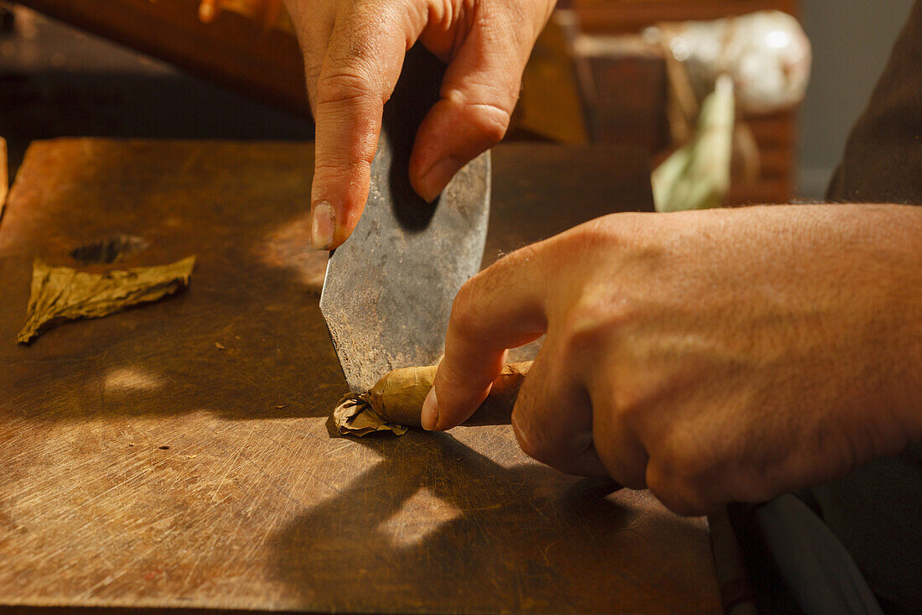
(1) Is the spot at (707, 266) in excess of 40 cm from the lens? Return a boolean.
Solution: False
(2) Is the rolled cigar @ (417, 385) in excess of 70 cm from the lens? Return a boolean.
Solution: False
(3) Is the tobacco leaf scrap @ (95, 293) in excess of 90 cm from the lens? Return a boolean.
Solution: False
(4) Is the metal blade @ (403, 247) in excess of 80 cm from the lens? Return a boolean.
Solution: False
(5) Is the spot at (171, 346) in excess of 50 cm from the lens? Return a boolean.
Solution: False
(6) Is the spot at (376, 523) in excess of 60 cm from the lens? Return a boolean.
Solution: False
